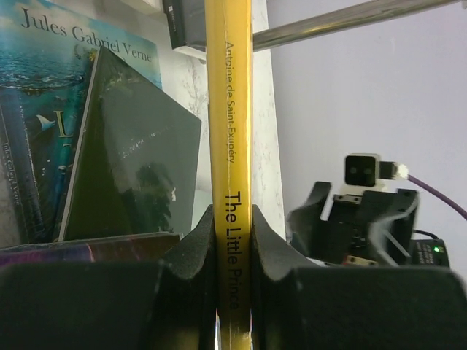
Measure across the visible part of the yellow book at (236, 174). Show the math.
Physical span ≈ 1.3 cm
Edges: (212, 175), (251, 174)
Span in the image = √((251 - 212)² + (175 - 174)²) = 39 px
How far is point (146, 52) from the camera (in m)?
0.287
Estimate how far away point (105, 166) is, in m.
0.216
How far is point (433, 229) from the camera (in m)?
0.711
